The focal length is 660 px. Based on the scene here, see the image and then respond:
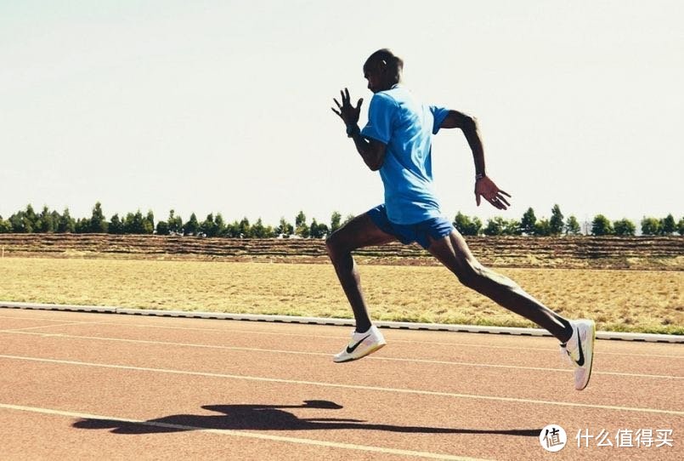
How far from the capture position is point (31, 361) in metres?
7.04

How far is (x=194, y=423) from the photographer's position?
438 cm

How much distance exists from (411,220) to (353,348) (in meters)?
1.18

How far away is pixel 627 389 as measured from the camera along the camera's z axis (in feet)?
18.7

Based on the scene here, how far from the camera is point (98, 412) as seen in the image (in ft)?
15.4

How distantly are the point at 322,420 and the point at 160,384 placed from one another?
77.4 inches

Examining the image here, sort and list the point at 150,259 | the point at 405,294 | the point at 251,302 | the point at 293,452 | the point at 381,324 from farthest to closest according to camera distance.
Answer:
the point at 150,259 → the point at 405,294 → the point at 251,302 → the point at 381,324 → the point at 293,452

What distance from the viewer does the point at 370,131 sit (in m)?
4.21

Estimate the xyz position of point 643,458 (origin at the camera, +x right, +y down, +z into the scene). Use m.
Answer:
(1.69, 1.27, 3.68)

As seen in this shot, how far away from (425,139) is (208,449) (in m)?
2.42

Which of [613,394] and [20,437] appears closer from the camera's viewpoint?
[20,437]

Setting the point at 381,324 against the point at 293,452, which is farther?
the point at 381,324

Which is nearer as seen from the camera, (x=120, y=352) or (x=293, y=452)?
(x=293, y=452)

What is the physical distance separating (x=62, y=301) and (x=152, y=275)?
20.3 m

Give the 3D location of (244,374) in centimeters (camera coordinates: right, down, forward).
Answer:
(-94, 139, 634)

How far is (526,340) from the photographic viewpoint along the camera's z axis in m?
9.45

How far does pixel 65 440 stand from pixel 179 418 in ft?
2.57

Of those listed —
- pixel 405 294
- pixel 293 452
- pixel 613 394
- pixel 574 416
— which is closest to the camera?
pixel 293 452

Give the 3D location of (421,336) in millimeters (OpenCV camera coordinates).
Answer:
(1204, 1594, 9922)

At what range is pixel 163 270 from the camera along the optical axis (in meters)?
44.2

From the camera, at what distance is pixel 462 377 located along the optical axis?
6.27 meters

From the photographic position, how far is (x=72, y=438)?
4023mm

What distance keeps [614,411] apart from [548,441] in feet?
3.78
